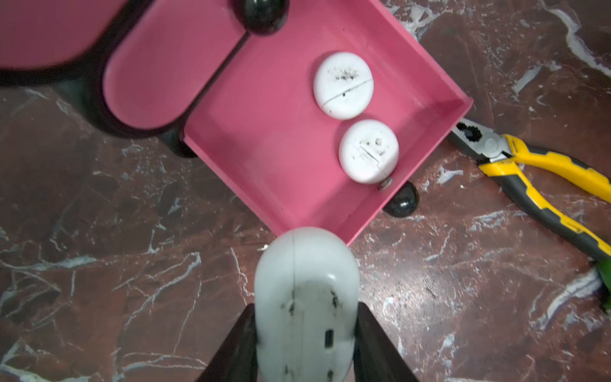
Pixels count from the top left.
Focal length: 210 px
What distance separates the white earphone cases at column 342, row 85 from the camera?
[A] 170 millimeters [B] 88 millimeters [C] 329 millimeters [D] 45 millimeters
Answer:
A
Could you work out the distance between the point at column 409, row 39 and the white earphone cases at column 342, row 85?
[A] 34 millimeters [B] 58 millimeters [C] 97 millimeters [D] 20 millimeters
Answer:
B
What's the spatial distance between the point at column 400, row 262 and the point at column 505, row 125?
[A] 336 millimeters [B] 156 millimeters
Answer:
B
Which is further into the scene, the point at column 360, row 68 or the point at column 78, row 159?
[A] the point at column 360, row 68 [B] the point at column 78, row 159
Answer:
B
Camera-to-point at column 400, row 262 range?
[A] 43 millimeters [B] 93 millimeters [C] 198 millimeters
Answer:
C
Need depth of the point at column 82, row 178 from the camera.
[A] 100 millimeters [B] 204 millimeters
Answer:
B
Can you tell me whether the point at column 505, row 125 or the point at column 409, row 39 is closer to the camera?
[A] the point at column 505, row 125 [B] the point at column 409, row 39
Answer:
B
